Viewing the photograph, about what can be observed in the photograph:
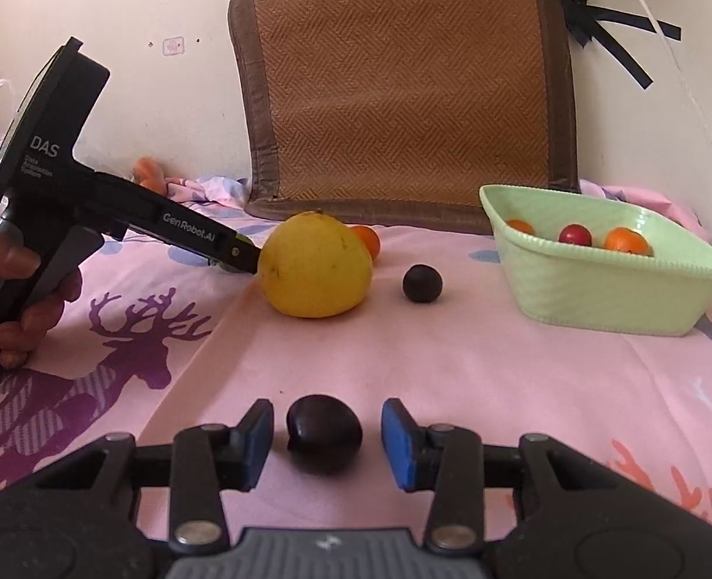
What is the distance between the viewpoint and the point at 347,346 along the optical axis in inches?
8.57

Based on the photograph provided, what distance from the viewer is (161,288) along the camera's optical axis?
0.28 metres

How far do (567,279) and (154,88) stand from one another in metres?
0.56

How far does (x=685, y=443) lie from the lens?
5.70 inches

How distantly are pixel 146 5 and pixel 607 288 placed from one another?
62.2cm

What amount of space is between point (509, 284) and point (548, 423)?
11.8cm

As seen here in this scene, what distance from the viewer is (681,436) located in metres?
0.15

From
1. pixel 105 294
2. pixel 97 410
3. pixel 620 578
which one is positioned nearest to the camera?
pixel 620 578

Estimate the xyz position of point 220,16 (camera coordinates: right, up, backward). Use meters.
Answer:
(-0.163, 0.348, -0.449)

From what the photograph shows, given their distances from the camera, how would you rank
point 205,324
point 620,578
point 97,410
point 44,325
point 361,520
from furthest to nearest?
point 205,324 > point 44,325 > point 97,410 > point 361,520 > point 620,578

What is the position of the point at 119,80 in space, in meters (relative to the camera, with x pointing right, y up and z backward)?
(-0.333, 0.307, -0.504)

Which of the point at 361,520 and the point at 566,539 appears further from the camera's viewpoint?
the point at 361,520

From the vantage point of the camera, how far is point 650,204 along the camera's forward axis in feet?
1.37

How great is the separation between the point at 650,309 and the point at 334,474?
204mm

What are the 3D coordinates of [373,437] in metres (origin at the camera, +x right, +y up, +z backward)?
(0.007, -0.057, -0.162)

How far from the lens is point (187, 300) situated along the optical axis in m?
0.26

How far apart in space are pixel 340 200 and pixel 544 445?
394 mm

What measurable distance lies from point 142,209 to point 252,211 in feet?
0.92

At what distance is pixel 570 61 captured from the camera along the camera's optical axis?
1.274ft

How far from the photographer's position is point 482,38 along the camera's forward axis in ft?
1.31

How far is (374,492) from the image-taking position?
0.14 m

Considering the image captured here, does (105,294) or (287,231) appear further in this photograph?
(105,294)
